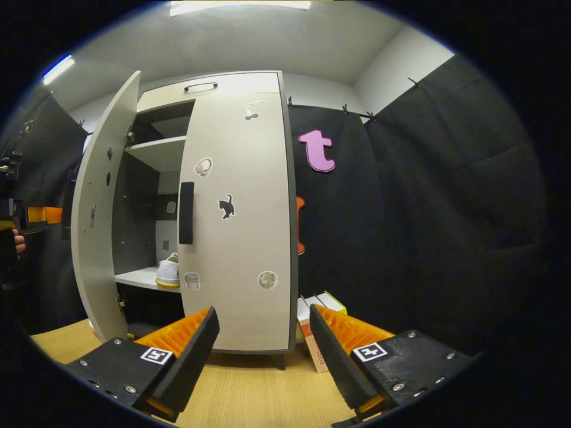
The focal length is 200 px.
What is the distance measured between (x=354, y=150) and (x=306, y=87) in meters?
1.304

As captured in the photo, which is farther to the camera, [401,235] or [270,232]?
[401,235]

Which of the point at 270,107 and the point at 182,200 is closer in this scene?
the point at 182,200

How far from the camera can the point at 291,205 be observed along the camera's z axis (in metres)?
0.422

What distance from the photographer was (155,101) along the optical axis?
17.11 inches

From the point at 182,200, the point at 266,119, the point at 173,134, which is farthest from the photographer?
the point at 173,134

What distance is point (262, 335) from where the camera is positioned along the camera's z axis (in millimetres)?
378

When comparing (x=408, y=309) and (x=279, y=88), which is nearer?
(x=279, y=88)

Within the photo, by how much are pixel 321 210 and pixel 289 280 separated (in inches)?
24.06

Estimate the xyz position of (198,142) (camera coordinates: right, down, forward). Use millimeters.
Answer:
(-214, -209, 413)

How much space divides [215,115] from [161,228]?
22.49 inches

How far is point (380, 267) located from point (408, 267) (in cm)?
17.3

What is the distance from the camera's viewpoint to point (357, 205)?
3.198ft

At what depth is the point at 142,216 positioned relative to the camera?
22.49 inches

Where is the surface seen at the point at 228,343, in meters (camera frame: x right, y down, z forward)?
(-0.132, 0.374, 0.361)

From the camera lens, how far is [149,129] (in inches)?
20.89

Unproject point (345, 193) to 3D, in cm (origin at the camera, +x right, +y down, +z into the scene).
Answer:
(32.6, -12.5, 98.3)

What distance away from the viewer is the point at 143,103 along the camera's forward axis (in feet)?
1.413

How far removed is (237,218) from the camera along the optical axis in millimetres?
401

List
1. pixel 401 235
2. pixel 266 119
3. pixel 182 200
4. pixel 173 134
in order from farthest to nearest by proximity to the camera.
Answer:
pixel 401 235 → pixel 173 134 → pixel 266 119 → pixel 182 200

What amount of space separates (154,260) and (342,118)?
141.3 centimetres

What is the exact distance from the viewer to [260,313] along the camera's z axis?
1.262ft

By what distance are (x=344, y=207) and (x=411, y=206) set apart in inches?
14.50
